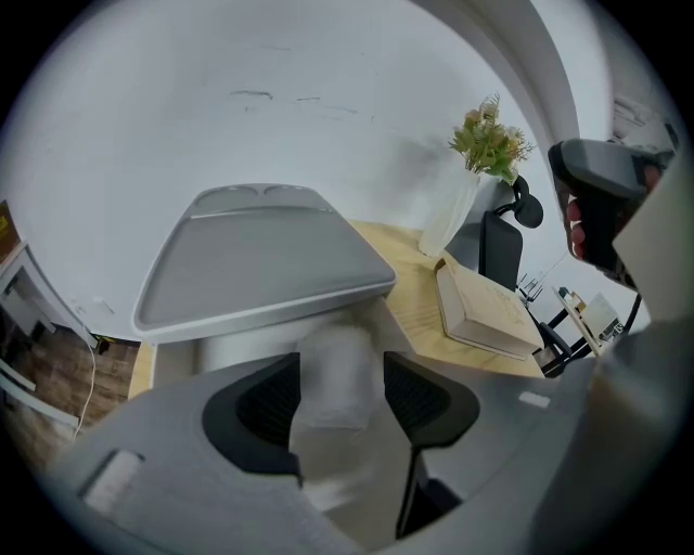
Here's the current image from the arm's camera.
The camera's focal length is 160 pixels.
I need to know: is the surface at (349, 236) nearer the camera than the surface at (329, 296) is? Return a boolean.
False

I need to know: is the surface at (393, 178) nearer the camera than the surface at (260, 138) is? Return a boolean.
False

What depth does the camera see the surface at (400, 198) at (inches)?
Close to 16.9 inches.

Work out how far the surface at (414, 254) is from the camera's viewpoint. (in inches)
About 14.9 inches.

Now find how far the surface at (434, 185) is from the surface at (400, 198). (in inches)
Straight line: 4.8 inches.

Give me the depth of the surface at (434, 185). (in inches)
Its depth is about 16.7 inches.

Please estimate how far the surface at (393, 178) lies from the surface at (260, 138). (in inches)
I get 12.6 inches.

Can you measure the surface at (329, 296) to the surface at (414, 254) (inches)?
About 12.9 inches apart.

